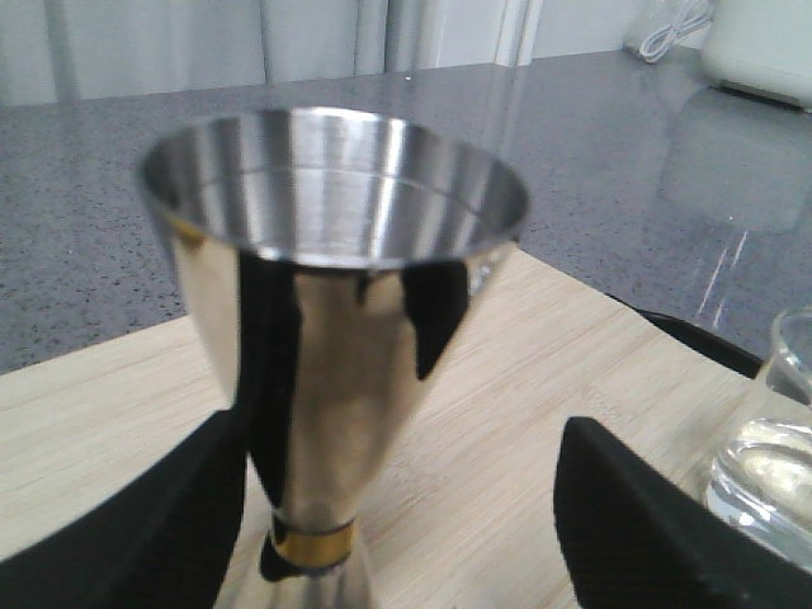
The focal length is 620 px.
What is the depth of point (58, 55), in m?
0.49
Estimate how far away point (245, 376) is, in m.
0.07
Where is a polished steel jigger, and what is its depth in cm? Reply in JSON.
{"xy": [336, 237], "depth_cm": 9.3}
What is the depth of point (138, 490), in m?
0.08
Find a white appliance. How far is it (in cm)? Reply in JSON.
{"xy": [756, 51], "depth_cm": 80.6}
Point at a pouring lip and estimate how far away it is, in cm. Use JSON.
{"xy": [503, 234], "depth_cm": 7.7}
